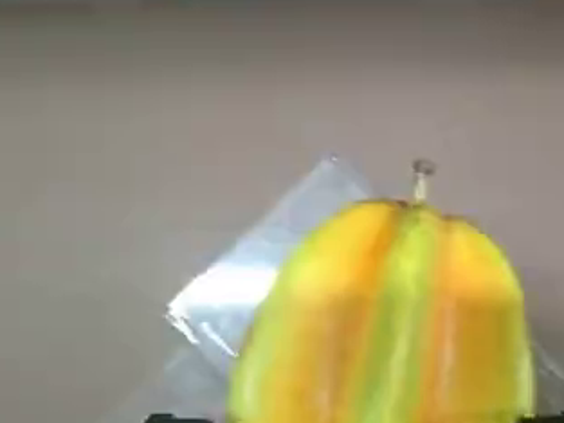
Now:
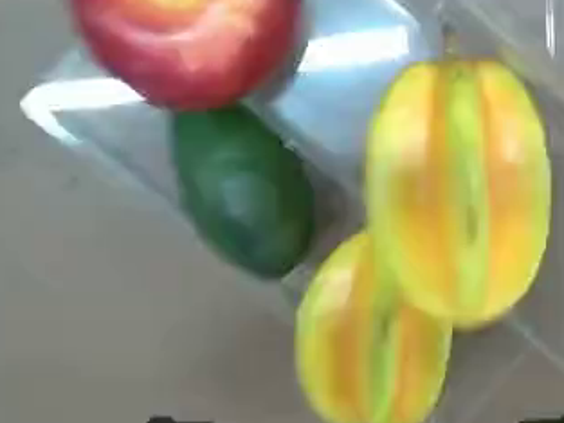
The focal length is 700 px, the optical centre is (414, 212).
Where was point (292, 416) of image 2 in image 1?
out of view
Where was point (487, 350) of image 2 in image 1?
out of view
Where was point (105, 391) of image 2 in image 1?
out of view
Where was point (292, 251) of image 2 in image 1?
out of view
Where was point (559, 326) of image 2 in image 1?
out of view
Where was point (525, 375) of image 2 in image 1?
out of view
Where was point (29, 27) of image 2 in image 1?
out of view
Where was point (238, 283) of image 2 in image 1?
out of view
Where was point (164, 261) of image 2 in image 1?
out of view
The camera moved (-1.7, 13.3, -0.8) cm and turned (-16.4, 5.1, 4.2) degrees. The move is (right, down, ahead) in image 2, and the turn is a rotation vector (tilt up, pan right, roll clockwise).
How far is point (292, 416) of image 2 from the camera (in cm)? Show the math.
Same point in image 1: out of view, so can't triangulate
Depth by eye ≈ 41.3 cm
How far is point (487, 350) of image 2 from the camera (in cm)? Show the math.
Same point in image 1: out of view, so can't triangulate
Depth by eye ≈ 41.5 cm
